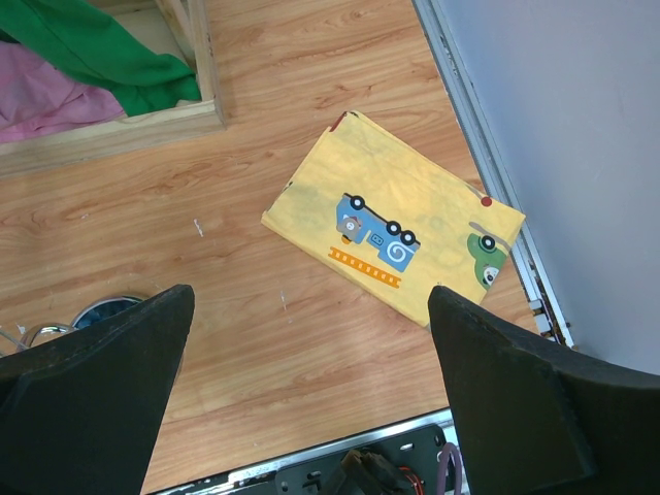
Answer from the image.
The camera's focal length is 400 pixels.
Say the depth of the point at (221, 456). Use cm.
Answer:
46.3 centimetres
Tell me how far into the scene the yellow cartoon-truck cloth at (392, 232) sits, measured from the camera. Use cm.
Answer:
50.1 centimetres
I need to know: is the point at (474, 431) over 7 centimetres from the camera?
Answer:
yes
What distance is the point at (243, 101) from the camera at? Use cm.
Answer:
56.3 centimetres
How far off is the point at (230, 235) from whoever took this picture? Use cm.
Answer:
52.1 centimetres
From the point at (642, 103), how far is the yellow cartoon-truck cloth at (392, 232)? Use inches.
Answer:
10.6 inches
